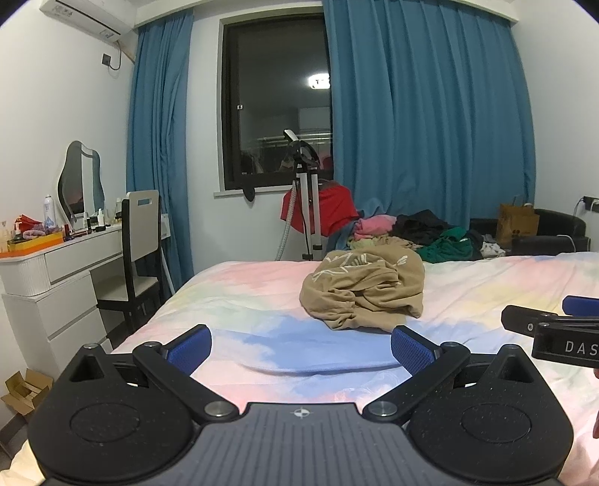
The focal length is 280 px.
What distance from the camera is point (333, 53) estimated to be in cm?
148.0

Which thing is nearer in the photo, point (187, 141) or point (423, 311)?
point (423, 311)

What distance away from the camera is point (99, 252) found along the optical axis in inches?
42.88

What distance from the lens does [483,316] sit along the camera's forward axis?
47.9 centimetres

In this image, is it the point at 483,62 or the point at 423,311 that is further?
the point at 483,62

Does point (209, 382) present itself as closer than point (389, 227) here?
Yes

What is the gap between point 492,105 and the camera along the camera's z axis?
4.790ft

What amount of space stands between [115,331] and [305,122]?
77.11 inches

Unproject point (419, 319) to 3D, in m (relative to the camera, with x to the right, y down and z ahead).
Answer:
(0.229, 0.116, 0.501)

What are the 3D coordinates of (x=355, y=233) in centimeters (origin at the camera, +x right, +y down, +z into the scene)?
(31.6, -15.9, 161.0)

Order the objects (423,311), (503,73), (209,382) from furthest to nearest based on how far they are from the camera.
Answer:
(503,73) → (423,311) → (209,382)

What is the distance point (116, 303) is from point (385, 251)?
1.353 metres

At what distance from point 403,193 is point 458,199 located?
0.426 metres

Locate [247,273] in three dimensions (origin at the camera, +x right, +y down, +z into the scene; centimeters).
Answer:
(-14.8, 3.4, 75.2)

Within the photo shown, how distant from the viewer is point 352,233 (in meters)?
1.670

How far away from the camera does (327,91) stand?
174.3cm

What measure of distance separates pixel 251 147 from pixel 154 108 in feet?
2.744

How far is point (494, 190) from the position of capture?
64.86 inches

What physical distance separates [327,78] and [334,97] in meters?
0.317

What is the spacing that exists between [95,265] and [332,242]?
1.325 m

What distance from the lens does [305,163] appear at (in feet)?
3.957

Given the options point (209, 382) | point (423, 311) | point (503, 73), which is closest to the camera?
point (209, 382)

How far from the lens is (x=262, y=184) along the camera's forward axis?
1.907 metres
